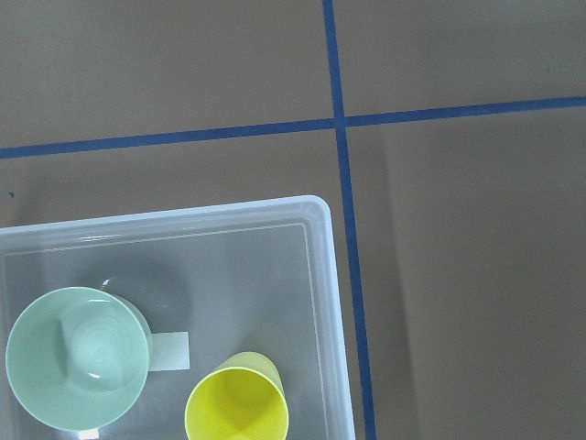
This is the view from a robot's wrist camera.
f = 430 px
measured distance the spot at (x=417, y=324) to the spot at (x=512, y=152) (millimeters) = 186
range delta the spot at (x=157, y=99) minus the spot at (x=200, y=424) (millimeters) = 74
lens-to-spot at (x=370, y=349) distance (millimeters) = 396
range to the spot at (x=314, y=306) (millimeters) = 397
